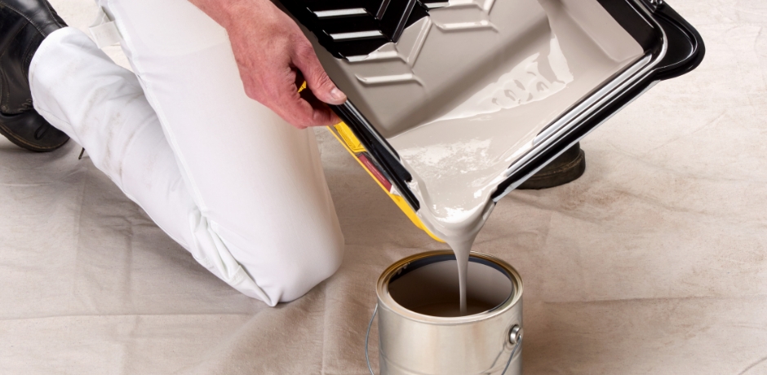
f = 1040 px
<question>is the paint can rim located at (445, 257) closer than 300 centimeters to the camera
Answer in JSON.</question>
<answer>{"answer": true}</answer>
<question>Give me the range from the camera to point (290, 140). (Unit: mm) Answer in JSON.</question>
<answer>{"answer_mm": 1408}</answer>
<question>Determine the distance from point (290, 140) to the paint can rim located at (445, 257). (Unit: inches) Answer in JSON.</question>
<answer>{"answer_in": 12}</answer>
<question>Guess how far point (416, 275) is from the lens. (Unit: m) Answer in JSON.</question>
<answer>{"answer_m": 1.24}</answer>
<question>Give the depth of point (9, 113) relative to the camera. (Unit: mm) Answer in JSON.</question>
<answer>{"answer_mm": 1760}</answer>
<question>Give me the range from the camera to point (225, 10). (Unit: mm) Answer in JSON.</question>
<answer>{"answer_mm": 1186}</answer>
